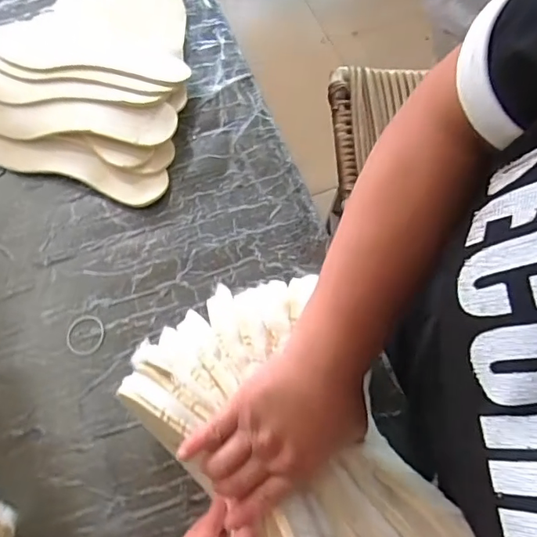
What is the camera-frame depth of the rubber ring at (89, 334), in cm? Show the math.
Opposite edges: (84, 314), (84, 357)
Actual size parallel to the image plane ≈ 4.6 cm
Apparent size = 357 - 314 = 43 px
Focal length ≈ 500 px
Distance from the camera = focal length * actual size / apparent size = 500 * 4.6 / 43 = 53.5 cm
